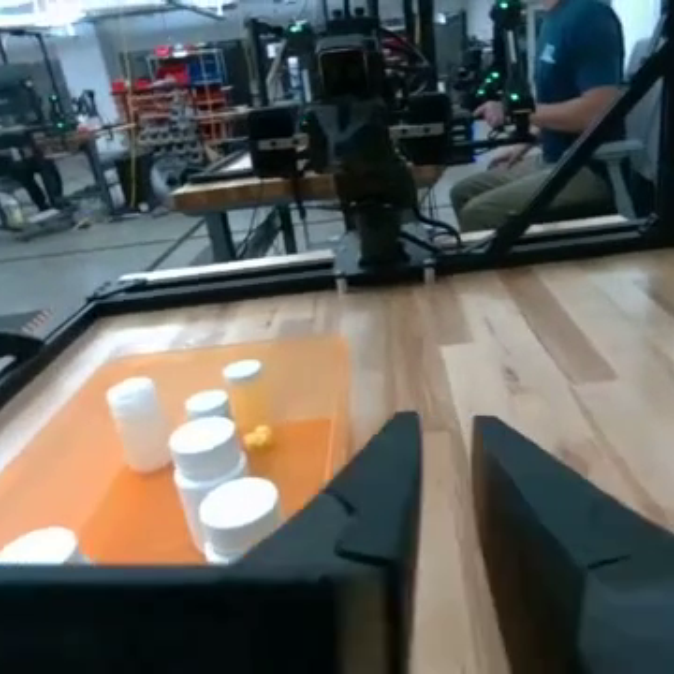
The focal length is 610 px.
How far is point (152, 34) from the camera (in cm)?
410.6
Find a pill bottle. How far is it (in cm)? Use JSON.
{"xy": [240, 506], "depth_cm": 27.3}
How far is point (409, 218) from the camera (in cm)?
77.2
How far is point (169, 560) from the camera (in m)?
0.346
